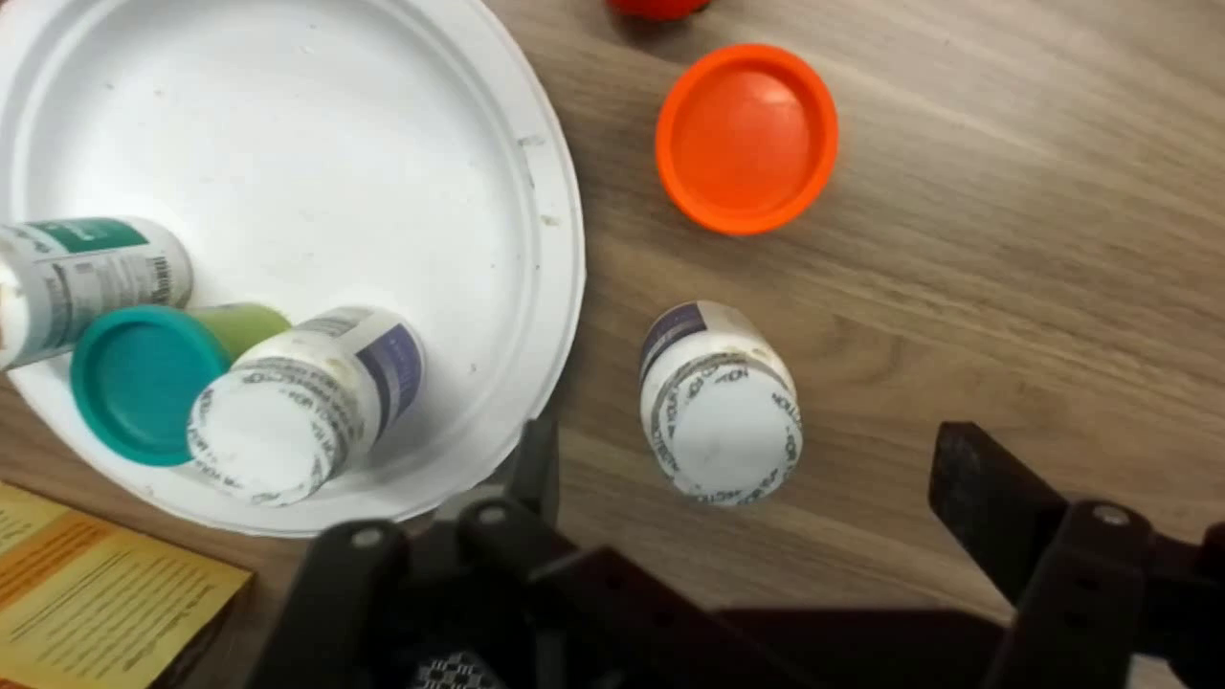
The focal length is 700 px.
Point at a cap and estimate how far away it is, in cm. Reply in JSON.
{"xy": [746, 132], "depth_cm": 20.0}
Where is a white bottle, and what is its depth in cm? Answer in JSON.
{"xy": [721, 410], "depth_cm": 18.4}
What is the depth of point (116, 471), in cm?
26.3
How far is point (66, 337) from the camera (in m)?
0.209
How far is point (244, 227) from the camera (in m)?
0.261
